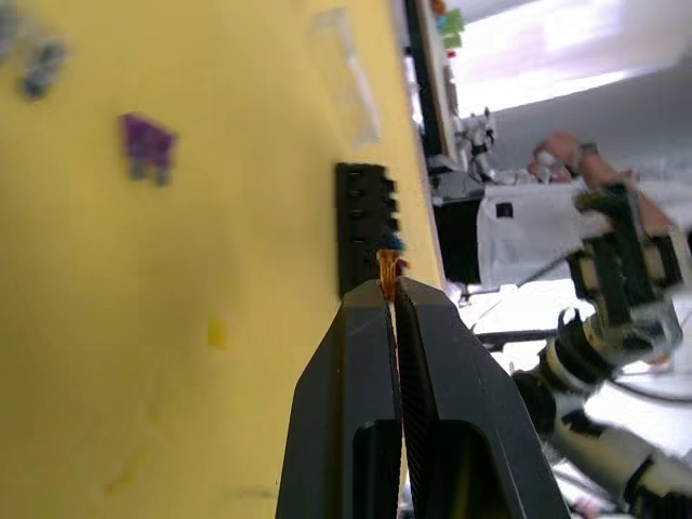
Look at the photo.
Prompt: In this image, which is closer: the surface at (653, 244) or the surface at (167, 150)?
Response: surface at (167, 150)

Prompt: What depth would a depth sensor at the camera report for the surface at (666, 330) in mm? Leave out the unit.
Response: 323

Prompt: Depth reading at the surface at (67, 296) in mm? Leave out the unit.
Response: 98

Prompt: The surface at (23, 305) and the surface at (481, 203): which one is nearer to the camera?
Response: surface at (23, 305)

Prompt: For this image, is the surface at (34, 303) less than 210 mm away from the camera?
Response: yes

